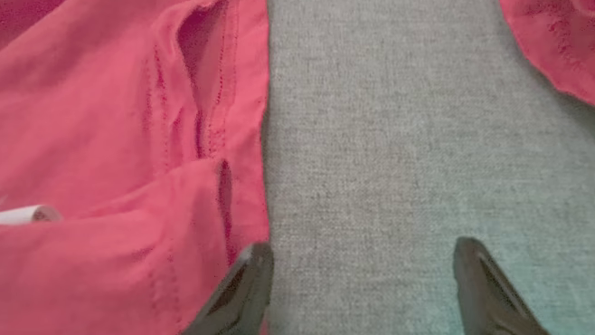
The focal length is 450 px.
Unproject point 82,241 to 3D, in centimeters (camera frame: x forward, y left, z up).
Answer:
(11.1, 5.1, -1.8)

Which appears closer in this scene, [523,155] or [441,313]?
[441,313]

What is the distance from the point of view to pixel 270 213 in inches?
5.06

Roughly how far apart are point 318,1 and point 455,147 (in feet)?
0.30

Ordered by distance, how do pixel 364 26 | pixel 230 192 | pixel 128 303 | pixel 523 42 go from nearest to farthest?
pixel 128 303, pixel 230 192, pixel 523 42, pixel 364 26

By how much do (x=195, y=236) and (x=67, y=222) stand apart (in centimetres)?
3.4

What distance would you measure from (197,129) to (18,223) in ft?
0.18

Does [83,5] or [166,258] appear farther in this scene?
[83,5]

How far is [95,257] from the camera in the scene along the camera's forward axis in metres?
0.11

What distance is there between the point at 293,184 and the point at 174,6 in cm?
8.8

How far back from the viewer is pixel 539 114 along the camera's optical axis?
0.14 m

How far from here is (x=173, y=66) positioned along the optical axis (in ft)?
0.52

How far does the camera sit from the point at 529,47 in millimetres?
152

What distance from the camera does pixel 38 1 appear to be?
18.9cm

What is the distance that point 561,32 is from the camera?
0.15 m

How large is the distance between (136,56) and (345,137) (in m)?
0.08

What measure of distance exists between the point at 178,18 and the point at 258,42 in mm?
29

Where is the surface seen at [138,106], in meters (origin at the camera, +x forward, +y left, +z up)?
(0.154, 0.050, 0.019)

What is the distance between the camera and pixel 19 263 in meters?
0.11

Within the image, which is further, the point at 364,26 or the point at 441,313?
the point at 364,26

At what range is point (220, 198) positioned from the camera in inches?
4.65

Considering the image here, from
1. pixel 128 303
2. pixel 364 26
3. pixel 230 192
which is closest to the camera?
pixel 128 303

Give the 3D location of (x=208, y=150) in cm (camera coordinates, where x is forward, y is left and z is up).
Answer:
(14.0, 2.6, 0.5)
